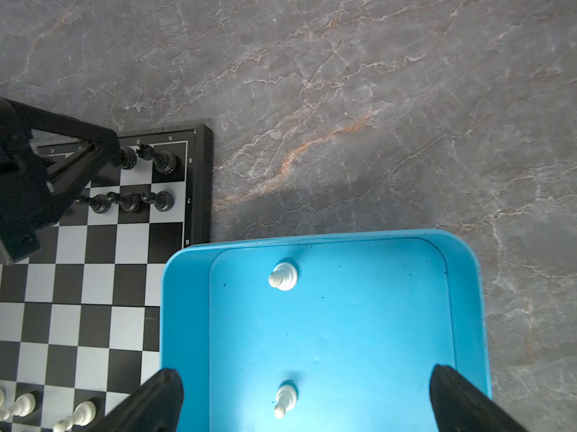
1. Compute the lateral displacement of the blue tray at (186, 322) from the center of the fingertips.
left by 8.1cm
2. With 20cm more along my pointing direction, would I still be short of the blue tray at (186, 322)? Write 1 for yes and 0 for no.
0
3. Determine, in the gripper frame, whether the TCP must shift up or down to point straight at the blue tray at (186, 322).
down
